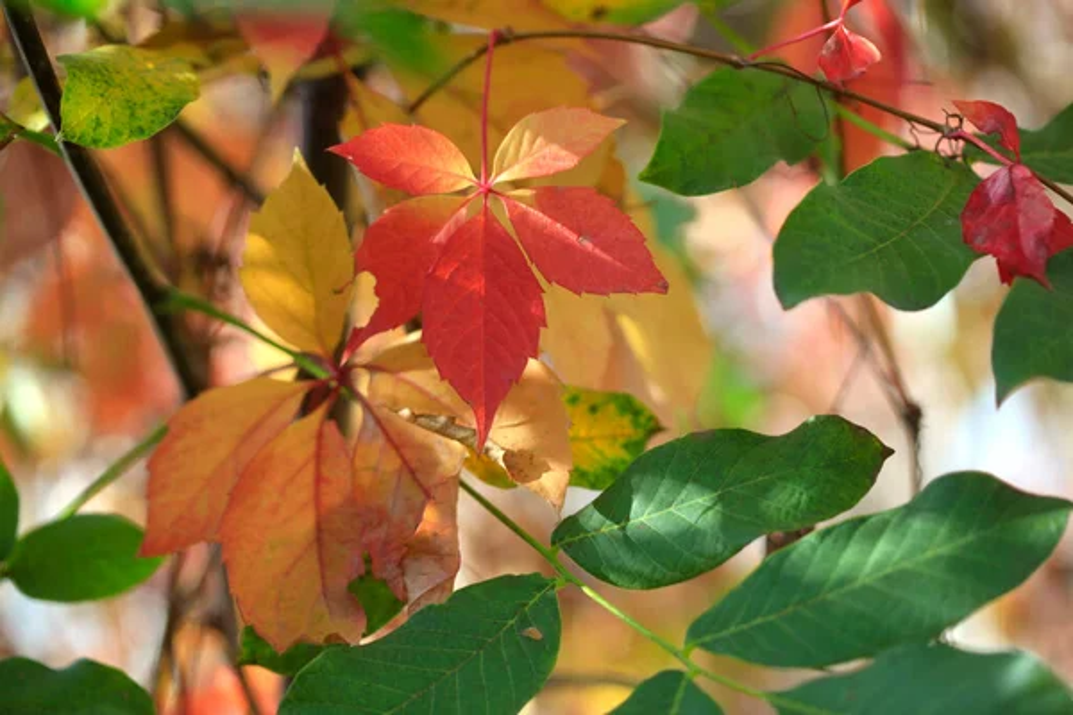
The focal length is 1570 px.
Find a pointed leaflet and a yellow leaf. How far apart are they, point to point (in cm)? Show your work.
Pointed leaflet: at (481, 315), depth: about 52.0 cm
Yellow leaf: at (299, 263), depth: about 58.3 cm
Gap across the image: about 7.3 cm
Depth gap = 58.3 - 52.0 = 6.3 cm
Total distance = sqrt(gap across the image^2 + depth gap^2) = sqrt(7.3^2 + 6.3^2) = 9.6 cm
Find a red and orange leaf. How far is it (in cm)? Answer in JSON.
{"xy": [297, 538], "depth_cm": 56.2}
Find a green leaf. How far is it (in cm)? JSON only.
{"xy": [719, 499], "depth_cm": 51.0}
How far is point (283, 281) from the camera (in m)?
0.590
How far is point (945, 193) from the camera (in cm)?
54.4
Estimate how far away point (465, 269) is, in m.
0.527
